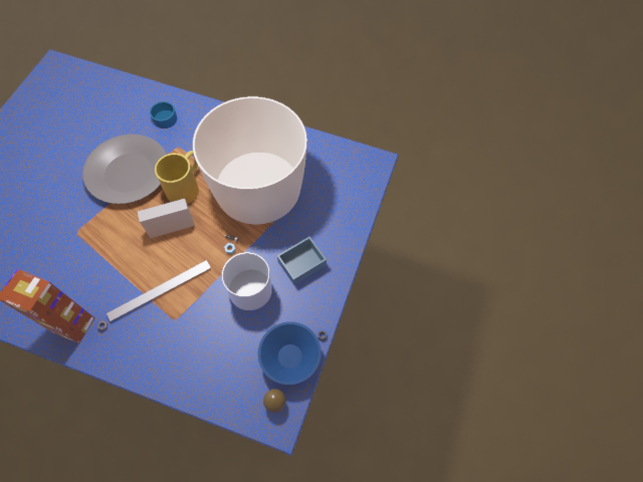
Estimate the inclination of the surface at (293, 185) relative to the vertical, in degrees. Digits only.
5
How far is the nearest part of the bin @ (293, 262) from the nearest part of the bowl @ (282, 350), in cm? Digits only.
8.7
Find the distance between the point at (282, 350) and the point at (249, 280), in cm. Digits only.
16.0
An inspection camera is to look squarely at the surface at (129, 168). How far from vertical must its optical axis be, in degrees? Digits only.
0
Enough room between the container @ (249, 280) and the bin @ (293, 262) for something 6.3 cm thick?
no
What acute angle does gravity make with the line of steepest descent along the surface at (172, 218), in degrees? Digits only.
1
